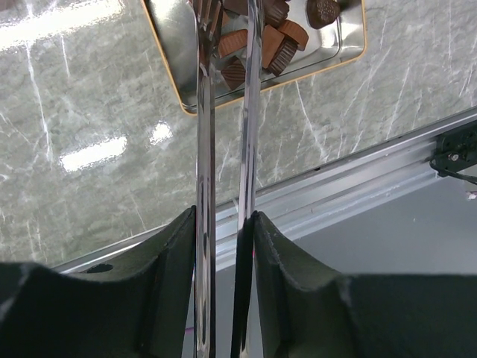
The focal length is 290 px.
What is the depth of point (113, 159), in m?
0.314
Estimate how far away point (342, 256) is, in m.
0.460
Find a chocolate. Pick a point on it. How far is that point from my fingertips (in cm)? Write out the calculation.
Where the fingertips would meet: pixel (225, 215), depth ~ 14.9 cm
Chocolate: pixel (322, 11), depth ~ 29.2 cm
Forward = object depth - fingertip depth = 29.2 - 14.9 = 14.3 cm
Right of the fingertips ~ 9.2 cm
Down from the fingertips ~ -18.9 cm
Total distance = sqrt(forward**2 + right**2 + down**2) = sqrt(14.3**2 + 9.2**2 + (-18.9)**2) = 25.4 cm
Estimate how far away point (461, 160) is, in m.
0.430
